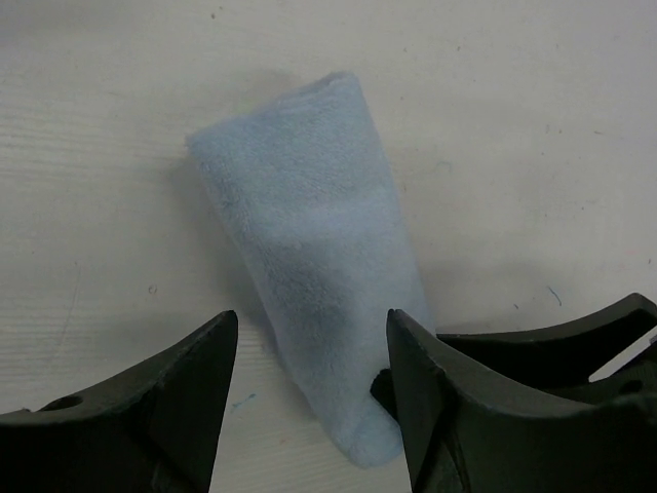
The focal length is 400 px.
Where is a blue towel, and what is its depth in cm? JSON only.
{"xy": [308, 247], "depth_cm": 16.2}
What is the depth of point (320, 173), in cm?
15.8
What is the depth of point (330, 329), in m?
0.180
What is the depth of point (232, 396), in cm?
21.9
